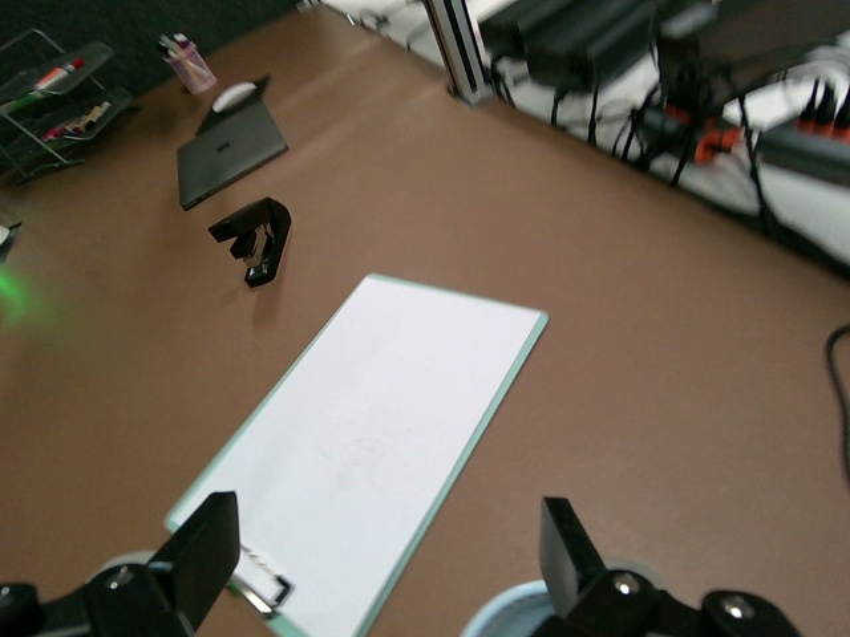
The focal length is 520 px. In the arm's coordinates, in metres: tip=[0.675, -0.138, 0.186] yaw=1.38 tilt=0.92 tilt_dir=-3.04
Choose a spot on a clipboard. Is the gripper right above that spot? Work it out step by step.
Clipboard: pixel (343, 465)
Going straight down, the gripper lands at: (526, 632)
Offset right in the picture: about -0.130 m
Offset up in the picture: about 0.129 m
Picture right, in the arm's axes = (cos(yaw), sin(yaw)) = (cos(1.38), sin(1.38)) = (0.190, 0.982)
Picture up, in the arm's axes = (-sin(yaw), cos(yaw)) = (-0.982, 0.190)
Move = offset right * picture right + offset up * picture up = -0.130 * (0.190, 0.982) + 0.129 * (-0.982, 0.190) = (-0.151, -0.103) m
Goal = tip + move = (0.675, -0.138) + (-0.151, -0.103) = (0.524, -0.241) m
Length of the move = sqrt((-0.151)^2 + (-0.103)^2) = 0.183 m
Lined up (within 0.02 m)? 0.183 >= 0.02, so no
